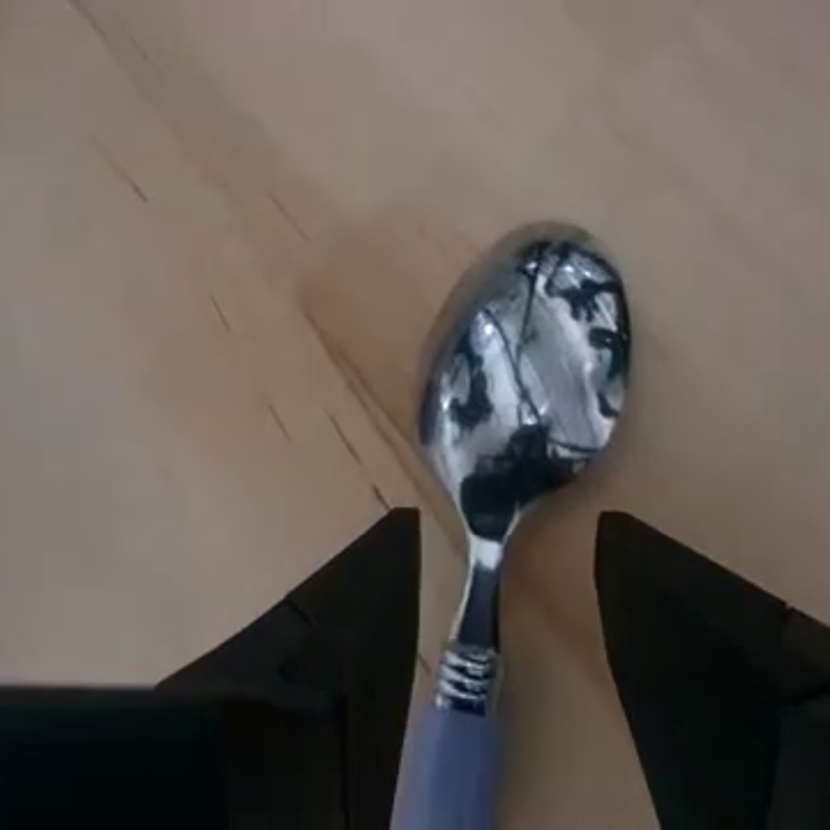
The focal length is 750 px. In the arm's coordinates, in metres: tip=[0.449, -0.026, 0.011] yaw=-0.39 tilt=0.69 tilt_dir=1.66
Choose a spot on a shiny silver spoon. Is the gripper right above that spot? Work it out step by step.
Shiny silver spoon: pixel (506, 450)
Where the gripper would land: (540, 555)
Error right in the picture ~ -0.002 m
Error up in the picture ~ 0.015 m
Picture right, in the arm's axes = (cos(yaw), sin(yaw)) = (cos(-0.39), sin(-0.39)) = (0.925, -0.380)
Picture up, in the arm's axes = (-sin(yaw), cos(yaw)) = (0.380, 0.925)
Move = error right * picture right + error up * picture up = -0.002 * (0.925, -0.380) + 0.015 * (0.380, 0.925) = (0.004, 0.015) m
Goal = tip + move = (0.449, -0.026) + (0.004, 0.015) = (0.453, -0.011) m
Length of the move = sqrt(0.004**2 + 0.015**2) = 0.016 m
Lined up (within 0.02 m)? 0.016 < 0.02, so yes
